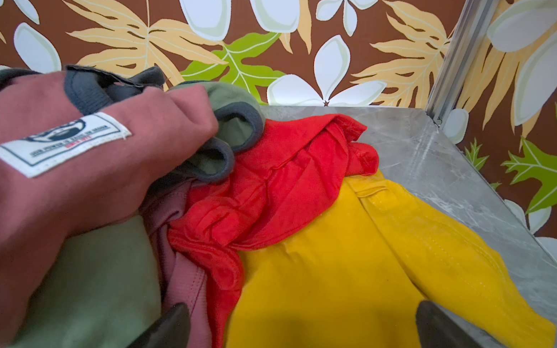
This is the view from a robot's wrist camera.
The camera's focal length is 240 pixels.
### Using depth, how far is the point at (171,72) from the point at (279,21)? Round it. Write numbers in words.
Twenty-one centimetres.

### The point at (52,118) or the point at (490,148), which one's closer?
The point at (52,118).

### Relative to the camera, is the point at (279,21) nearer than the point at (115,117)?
No.

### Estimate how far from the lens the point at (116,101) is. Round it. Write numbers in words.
Fourteen centimetres.

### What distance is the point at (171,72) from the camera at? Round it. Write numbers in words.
Forty-six centimetres.

